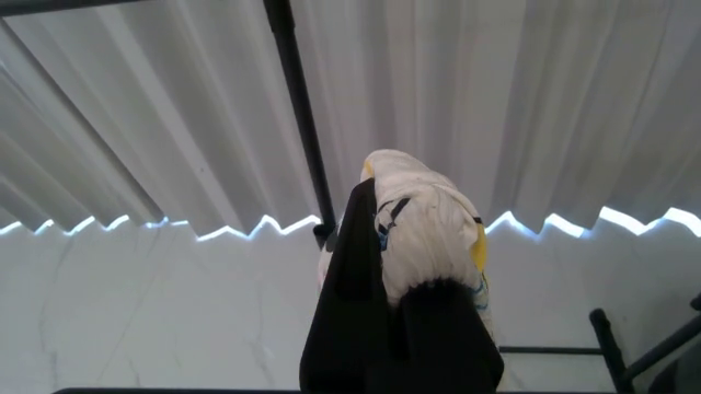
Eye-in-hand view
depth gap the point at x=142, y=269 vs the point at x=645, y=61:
0.6 metres
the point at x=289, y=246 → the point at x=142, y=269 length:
0.6 metres
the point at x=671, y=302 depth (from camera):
1.1 metres
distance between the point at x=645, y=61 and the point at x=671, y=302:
0.8 metres
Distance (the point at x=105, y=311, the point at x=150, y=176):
0.5 metres
